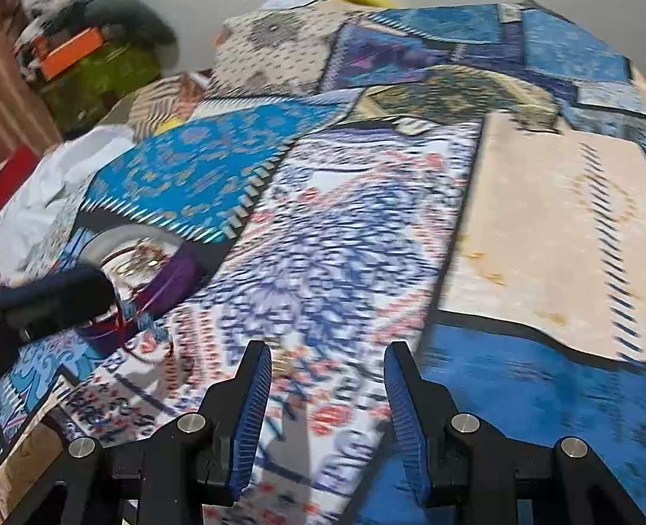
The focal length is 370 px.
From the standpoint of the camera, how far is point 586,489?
0.161ft

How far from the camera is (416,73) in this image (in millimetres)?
426

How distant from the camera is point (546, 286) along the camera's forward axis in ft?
0.531

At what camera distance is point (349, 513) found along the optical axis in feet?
0.328

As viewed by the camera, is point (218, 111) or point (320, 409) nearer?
point (320, 409)

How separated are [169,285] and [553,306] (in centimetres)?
22.2

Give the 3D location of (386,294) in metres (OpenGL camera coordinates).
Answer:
(0.030, -0.015, -0.172)

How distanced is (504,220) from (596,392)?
0.367ft

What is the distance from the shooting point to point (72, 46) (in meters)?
1.054

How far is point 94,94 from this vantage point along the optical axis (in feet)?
4.039

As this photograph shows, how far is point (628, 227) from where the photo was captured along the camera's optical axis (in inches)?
7.45

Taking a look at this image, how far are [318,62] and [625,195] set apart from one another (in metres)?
0.495

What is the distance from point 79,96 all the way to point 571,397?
1.794 metres

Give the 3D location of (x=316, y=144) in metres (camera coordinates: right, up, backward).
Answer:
(-0.006, 0.104, -0.315)

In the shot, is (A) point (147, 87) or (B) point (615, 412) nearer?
(B) point (615, 412)

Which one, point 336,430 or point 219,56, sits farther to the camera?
point 219,56

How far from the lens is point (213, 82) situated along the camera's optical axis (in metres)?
0.600

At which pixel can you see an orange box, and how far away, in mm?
(70, 43), 1040 mm
